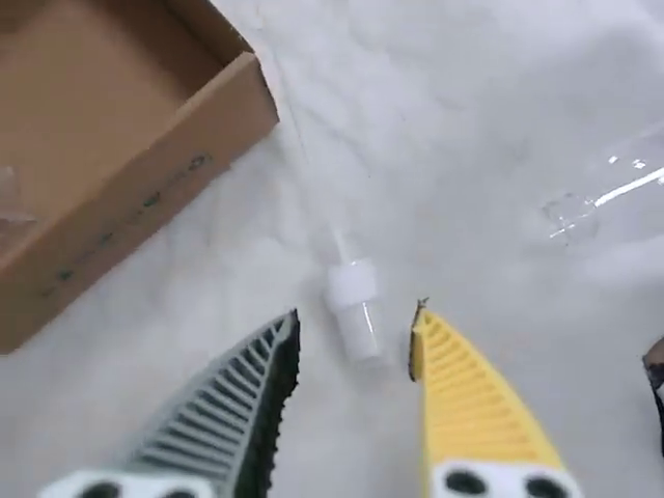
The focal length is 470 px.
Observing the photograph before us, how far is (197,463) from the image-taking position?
0.08 m

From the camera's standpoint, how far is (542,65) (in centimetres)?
21.1

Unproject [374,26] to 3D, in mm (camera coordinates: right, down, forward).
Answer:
(18, -102, 217)

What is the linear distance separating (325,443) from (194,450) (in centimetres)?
11.6

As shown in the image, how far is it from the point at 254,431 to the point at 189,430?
0.01 m

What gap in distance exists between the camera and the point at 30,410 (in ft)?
0.68

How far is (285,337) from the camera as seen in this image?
116 millimetres

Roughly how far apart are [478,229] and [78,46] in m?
0.21

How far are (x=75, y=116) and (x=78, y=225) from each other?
3.41 inches

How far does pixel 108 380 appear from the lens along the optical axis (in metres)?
0.21

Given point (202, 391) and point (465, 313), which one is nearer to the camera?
point (202, 391)

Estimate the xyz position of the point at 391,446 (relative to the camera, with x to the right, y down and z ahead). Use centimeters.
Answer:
(2.3, 7.8, 18.6)

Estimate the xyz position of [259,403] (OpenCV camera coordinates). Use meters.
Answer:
(-0.015, 0.031, 0.095)

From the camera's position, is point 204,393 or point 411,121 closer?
point 204,393

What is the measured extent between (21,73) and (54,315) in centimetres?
12.5

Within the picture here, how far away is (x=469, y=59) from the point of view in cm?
21.2

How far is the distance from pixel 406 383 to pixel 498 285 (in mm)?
57

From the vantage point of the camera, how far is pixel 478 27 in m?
0.21

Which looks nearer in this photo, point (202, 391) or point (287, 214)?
point (202, 391)

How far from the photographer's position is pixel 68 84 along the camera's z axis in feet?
0.76

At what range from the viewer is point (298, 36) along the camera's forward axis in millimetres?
218
